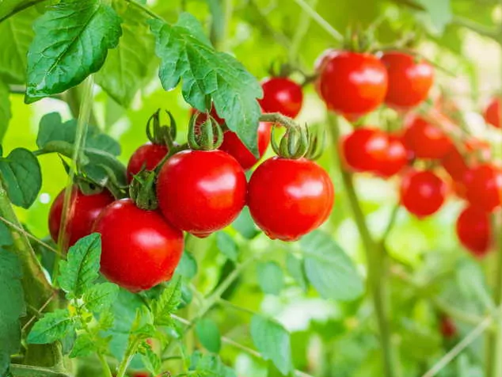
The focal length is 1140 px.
Would the tomato located at column 137, row 245 go between two walls 20 millimeters apart?
no
How far apart are the green leaf located at column 208, row 76 and the cluster of tomatoes located at column 198, row 196 in real space, point to point?
~44 millimeters
How far is the green leaf located at column 208, row 76 from me, looking through this camera?
~412 millimeters
